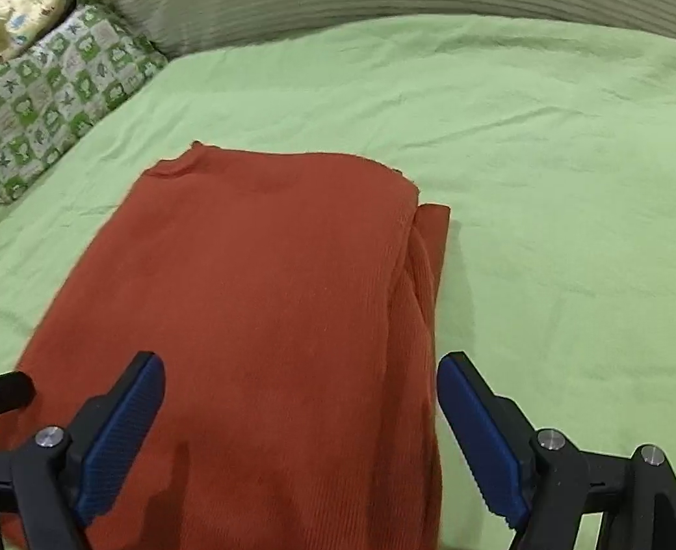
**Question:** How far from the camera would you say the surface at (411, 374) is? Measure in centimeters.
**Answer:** Maybe 13.9 cm.

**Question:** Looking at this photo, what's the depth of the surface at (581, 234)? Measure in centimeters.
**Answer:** Somewhere near 19.3 cm.

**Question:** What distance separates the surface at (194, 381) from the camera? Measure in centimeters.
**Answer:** Around 15.0 cm.

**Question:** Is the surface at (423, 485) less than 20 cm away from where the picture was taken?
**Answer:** Yep.

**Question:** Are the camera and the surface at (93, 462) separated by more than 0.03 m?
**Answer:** Yep.

